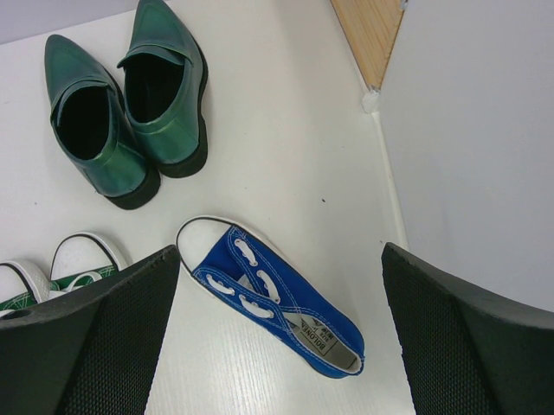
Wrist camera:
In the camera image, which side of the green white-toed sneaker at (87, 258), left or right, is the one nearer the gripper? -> Right.
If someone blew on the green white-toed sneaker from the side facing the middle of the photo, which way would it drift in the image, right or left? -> Left.
